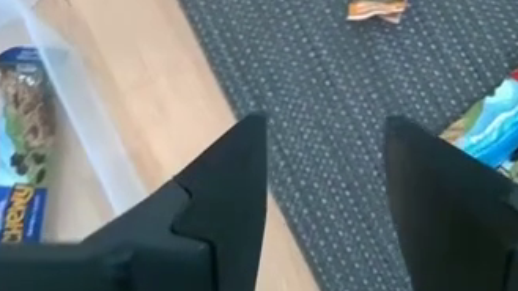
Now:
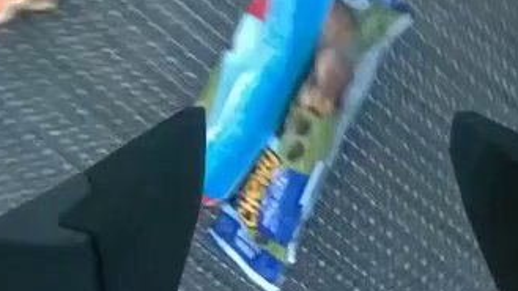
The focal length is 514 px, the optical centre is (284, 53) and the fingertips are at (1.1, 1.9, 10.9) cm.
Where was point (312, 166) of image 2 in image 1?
out of view
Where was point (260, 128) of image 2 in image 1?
[503, 150]
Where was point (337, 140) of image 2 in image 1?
out of view
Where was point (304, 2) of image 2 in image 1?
out of view
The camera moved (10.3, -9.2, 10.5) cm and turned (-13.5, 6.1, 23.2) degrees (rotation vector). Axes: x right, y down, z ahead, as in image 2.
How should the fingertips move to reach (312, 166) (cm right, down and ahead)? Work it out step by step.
Same point in image 1: out of view, so can't triangulate
Estimated depth: about 20.4 cm
Right of the camera = (x - centre x) * depth / focal length = (312 - 284) * 20.4 / 514 = 1.1 cm
Down from the camera = (y - centre y) * depth / focal length = (166 - 53) * 20.4 / 514 = 4.5 cm
Offset = (right, down, depth) - fingertips = (1.1, 4.5, 20.4) - (1.1, 1.9, 10.9) = (0.0, 2.6, 9.5) cm
Between the fingers? no
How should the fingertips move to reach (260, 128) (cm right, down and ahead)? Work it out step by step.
Same point in image 1: (503, 150)
Lens distortion: small
Corrected for the turn = (503, 150) rotated by (13.5, -6.1, -23.2) degrees = (438, -50)
Parallax in x = 438 - 260 = 178 px
Pixels from centre = 438 - 284 = 154 px
Depth = (focal length * move right - pixels from centre * move ahead) / parallax = (514 * 10.3 - 154 * 10.5) / 178 = (5294.2 - 1617) / 178 = 3677.2 / 178 = 20.7 cm
Right of the camera = (x - centre x) * depth / focal length = (260 - 284) * 20.7 / 514 = -1.0 cm
Down from the camera = (y - centre y) * depth / focal length = (128 - 53) * 20.7 / 514 = 3.0 cm
Offset = (right, down, depth) - fingertips = (-1.0, 3.0, 20.7) - (1.1, 1.9, 10.9) = (-2.1, 1.1, 9.8) cm
Between the fingers? no
